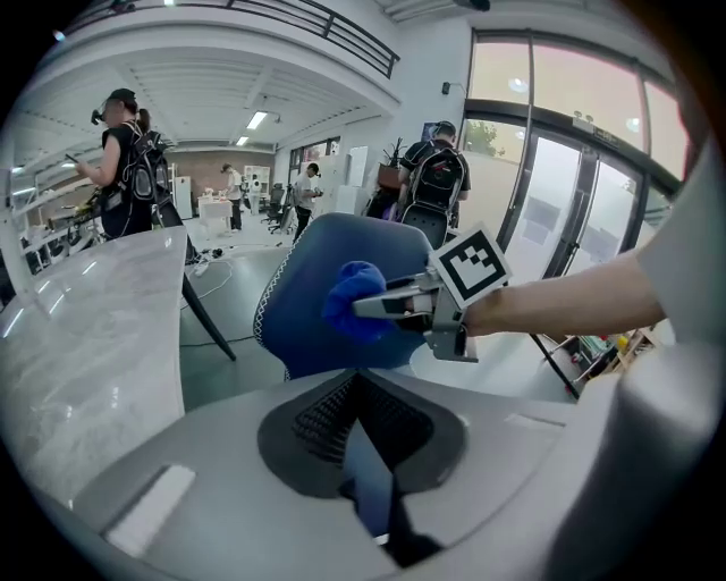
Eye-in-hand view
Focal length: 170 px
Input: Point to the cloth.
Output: [354, 297]
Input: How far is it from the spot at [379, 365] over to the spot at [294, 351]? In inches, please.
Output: about 9.8 in
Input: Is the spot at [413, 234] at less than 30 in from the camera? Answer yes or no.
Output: yes
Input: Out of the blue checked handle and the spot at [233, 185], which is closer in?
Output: no blue checked handle in view
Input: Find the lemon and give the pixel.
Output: not in view
